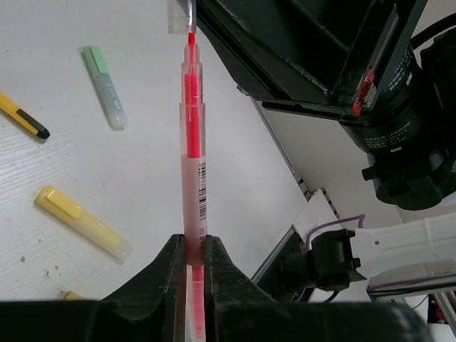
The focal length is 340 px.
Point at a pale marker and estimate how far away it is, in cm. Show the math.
Location: (103, 74)
Endpoints: (88, 46), (121, 129)
Size in the image = √((121 - 88)² + (129 - 46)²) = 89 px
Actual size ≈ 12.2 cm
Distance = focal length · actual size / size in the image = 340 · 12.2 / 89 = 46.6 cm
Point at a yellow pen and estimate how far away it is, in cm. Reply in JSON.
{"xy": [2, 100], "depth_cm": 34.7}
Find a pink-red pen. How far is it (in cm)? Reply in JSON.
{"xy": [193, 149], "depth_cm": 11.9}
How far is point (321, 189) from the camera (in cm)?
82.9
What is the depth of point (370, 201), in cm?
79.0
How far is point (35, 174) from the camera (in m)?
0.357
